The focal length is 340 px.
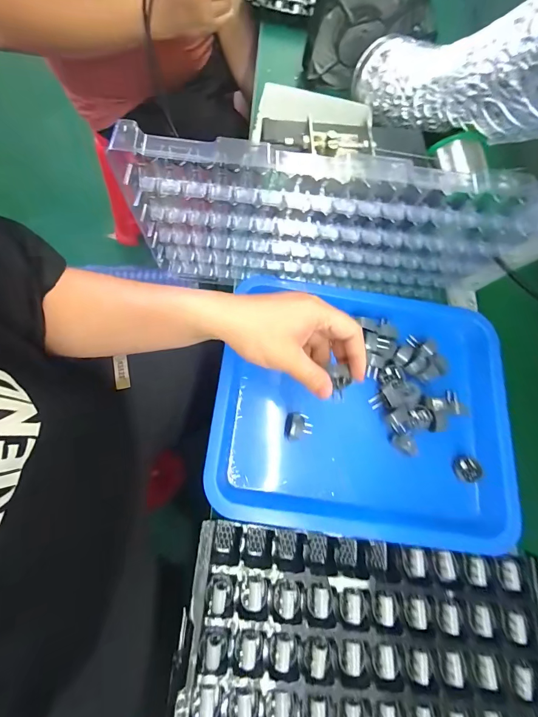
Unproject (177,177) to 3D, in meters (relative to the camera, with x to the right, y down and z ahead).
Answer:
(-0.073, -0.145, 0.243)

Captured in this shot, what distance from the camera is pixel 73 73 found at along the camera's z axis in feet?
1.662

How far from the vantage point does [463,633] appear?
15.18 inches

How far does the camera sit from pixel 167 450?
87.0 centimetres

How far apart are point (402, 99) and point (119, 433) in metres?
0.669

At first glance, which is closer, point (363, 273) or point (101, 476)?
point (363, 273)

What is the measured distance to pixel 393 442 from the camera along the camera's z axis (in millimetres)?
419

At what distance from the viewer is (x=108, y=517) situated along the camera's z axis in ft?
1.927

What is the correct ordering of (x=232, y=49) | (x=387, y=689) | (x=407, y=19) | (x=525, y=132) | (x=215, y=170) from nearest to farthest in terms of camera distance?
(x=215, y=170) < (x=525, y=132) < (x=387, y=689) < (x=407, y=19) < (x=232, y=49)

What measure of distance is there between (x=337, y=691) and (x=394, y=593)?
0.301ft

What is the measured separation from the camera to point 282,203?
0.858 feet

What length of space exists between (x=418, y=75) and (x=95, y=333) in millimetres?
500

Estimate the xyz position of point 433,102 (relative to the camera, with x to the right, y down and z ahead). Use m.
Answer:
(0.198, -0.315, 0.376)

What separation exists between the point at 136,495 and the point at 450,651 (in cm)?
45.0

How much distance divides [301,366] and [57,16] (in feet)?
1.919

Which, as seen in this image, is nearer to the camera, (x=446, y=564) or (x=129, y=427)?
(x=446, y=564)

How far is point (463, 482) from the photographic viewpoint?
423mm

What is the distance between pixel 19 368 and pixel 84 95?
62.5 centimetres

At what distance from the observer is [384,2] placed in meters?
0.416

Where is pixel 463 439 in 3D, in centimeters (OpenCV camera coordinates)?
(22.5, 8.4, 43.6)

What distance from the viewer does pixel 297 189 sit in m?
0.251

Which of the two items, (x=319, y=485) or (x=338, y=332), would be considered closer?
(x=338, y=332)

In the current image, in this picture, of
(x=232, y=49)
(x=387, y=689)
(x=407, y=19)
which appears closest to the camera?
(x=387, y=689)
